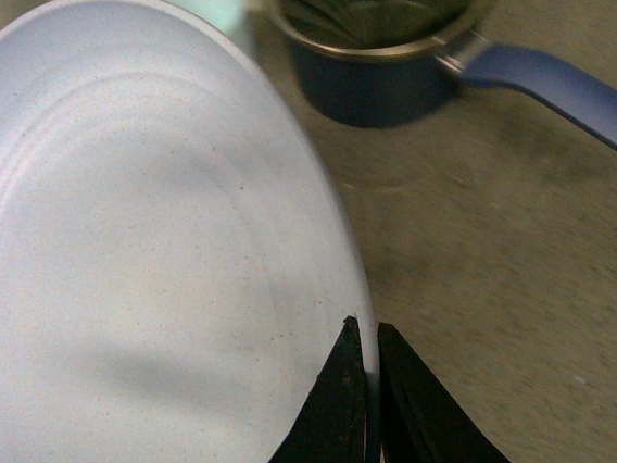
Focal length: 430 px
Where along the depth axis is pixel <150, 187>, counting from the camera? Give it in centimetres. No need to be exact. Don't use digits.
fifteen centimetres

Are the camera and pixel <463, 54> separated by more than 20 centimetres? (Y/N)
Y

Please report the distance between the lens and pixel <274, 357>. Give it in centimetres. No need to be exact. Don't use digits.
twelve centimetres

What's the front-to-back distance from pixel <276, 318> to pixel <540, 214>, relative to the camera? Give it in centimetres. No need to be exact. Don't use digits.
nineteen centimetres

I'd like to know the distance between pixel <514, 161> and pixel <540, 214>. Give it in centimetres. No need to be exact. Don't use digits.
five centimetres

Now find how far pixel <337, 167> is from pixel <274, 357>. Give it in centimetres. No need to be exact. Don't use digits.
twenty-five centimetres

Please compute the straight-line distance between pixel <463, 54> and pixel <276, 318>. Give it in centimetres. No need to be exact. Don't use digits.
twenty-five centimetres

